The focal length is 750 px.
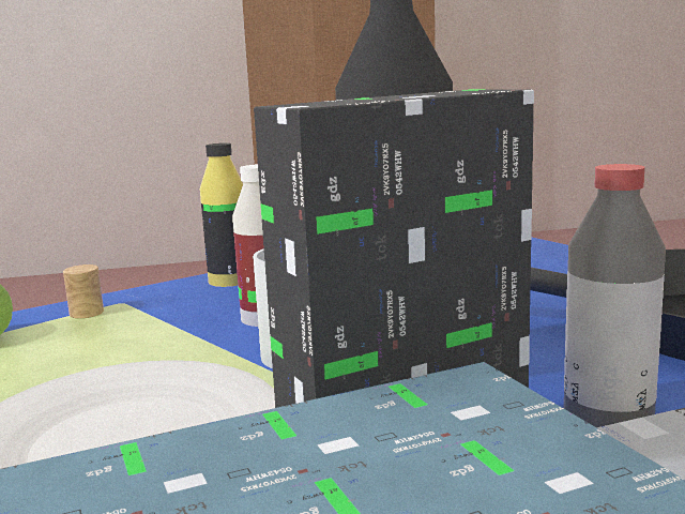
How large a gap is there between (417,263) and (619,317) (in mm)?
160

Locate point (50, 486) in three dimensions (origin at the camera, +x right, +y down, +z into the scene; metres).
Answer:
(-0.120, 0.094, 0.301)

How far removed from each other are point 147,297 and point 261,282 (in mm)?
286

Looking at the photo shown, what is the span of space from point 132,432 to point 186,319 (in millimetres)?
258

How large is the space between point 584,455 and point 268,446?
0.438 ft

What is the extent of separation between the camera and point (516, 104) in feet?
1.403

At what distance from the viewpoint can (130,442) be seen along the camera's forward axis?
0.335 m

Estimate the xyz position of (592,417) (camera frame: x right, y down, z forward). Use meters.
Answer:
(0.169, 0.109, 0.515)

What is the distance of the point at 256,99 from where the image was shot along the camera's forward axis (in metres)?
2.750

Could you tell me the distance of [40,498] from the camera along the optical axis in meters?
0.293

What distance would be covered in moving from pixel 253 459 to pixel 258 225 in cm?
42.2

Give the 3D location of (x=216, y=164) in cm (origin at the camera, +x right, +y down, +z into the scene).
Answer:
(-14.7, -10.8, 86.4)

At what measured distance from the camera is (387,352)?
41.8cm

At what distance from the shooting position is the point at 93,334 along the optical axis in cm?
74.0

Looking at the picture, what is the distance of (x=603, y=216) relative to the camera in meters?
0.492

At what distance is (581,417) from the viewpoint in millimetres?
521

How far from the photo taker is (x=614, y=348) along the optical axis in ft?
1.630

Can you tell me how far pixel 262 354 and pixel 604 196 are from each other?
312 mm
